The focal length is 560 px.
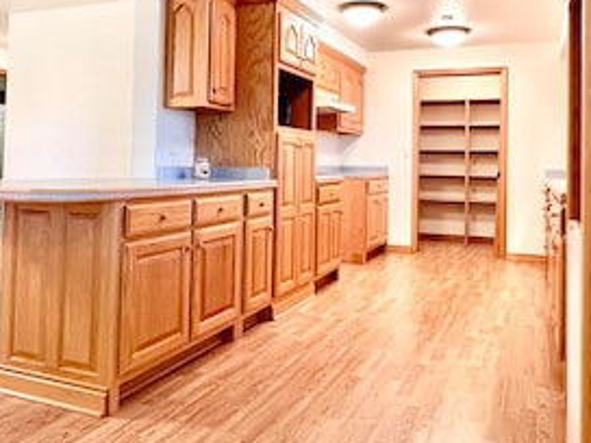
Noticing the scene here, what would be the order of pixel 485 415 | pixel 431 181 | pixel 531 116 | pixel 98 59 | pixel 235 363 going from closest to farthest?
pixel 485 415
pixel 235 363
pixel 98 59
pixel 531 116
pixel 431 181

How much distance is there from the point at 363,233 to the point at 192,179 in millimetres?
2530

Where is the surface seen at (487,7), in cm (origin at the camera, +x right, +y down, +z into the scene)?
(175, -196, 477)

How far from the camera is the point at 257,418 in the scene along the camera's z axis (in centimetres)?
254

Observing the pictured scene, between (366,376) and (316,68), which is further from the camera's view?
(316,68)

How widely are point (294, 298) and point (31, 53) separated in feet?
12.2

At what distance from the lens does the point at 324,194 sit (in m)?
4.90

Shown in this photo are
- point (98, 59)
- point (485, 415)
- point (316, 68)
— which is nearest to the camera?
point (485, 415)

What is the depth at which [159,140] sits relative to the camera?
3753 millimetres

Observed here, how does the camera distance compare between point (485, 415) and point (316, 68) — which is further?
point (316, 68)

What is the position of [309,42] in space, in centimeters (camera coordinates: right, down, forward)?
(12, -147, 435)

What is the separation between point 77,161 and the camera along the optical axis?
5557mm

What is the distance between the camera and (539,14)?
4951mm

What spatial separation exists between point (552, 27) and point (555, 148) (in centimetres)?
141

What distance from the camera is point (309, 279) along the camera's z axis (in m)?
4.62

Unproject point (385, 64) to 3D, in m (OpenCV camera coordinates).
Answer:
(1.15, -2.03, 6.81)

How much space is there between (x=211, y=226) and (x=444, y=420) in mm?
1547

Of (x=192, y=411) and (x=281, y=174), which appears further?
(x=281, y=174)

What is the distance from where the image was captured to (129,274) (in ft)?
8.36

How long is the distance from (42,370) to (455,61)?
219 inches

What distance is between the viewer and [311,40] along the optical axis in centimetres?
439

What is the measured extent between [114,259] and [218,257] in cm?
90

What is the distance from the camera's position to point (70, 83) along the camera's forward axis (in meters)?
5.45
